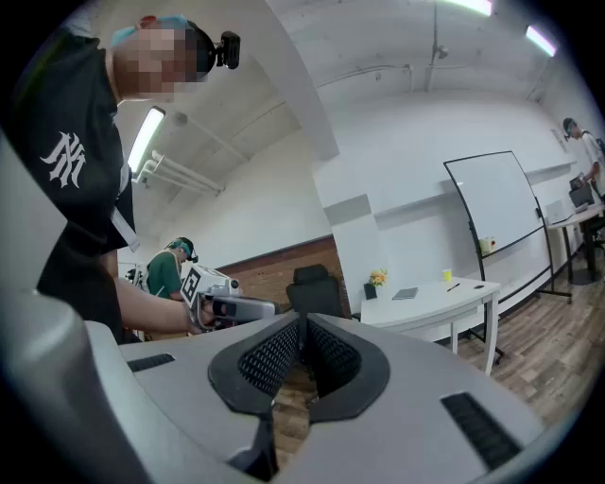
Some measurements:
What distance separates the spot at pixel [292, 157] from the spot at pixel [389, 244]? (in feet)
5.1 feet
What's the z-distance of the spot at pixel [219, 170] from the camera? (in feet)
6.8 feet
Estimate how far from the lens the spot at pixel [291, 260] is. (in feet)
5.3 feet
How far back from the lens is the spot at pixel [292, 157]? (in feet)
5.5 feet
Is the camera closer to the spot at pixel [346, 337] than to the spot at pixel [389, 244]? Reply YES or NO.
YES
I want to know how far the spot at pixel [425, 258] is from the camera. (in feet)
3.5 feet
